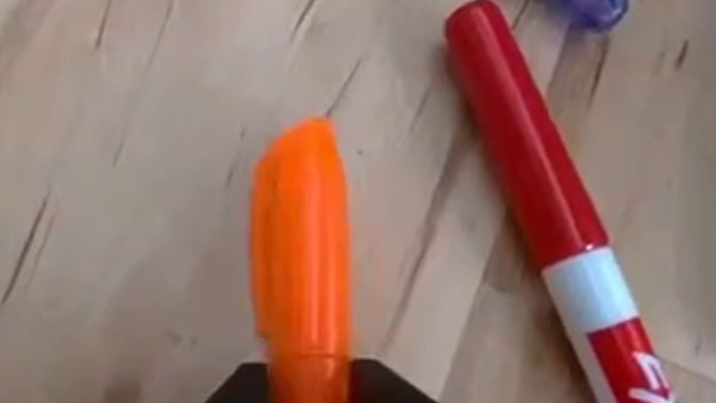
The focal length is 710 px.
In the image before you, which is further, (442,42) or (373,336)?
(442,42)

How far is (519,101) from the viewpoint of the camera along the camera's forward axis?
123mm

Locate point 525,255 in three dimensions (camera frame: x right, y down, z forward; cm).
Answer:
(2.8, 0.9, 12.4)

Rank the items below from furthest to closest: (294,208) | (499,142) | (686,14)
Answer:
(686,14) → (499,142) → (294,208)

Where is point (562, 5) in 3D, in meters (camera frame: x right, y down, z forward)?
(0.036, -0.035, 0.139)

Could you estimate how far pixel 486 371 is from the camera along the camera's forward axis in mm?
116

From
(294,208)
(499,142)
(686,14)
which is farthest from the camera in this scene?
(686,14)

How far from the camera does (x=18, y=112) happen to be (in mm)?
114

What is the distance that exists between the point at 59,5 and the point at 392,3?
0.197 ft

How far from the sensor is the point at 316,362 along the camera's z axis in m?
0.097

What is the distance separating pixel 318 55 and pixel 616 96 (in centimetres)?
5.5

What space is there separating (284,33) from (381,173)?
0.102 feet

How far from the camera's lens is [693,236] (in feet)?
0.432

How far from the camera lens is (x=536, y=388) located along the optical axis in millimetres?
117

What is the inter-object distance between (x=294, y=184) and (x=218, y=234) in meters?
0.019

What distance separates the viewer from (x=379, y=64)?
0.430 ft

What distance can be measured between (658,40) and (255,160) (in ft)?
0.261

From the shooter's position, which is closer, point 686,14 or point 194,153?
point 194,153

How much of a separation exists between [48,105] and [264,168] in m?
0.041

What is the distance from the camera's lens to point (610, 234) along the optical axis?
0.129m

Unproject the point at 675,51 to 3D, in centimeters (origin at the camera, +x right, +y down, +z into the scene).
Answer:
(5.8, -2.7, 14.4)

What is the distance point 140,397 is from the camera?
10.3cm
